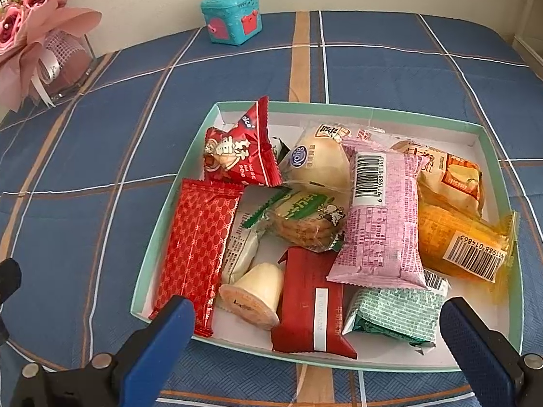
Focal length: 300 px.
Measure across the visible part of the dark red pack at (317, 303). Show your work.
Real span ≈ 7.0 cm
Edge pixels: (313, 352), (322, 252)
Apparent span = √((322 − 313)² + (352 − 252)²) = 100 px
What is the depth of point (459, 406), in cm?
16.0
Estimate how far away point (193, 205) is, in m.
0.219
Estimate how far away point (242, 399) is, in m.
0.174
